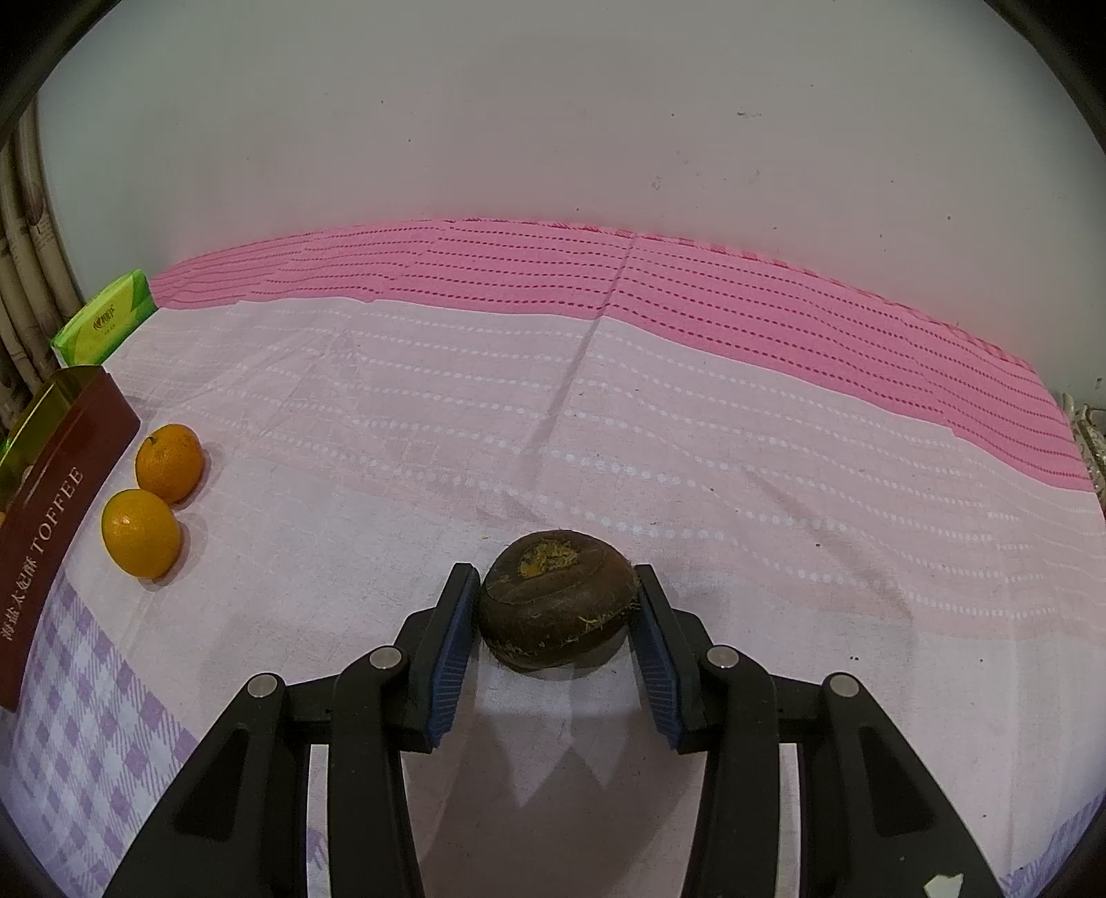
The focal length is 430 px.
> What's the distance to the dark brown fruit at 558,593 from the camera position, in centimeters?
Roughly 10 centimeters from the viewpoint.
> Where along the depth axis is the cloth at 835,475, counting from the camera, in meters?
0.15 meters.
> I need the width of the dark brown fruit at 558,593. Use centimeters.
4 centimeters
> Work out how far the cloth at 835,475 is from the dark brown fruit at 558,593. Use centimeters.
Best guess: 13 centimeters.
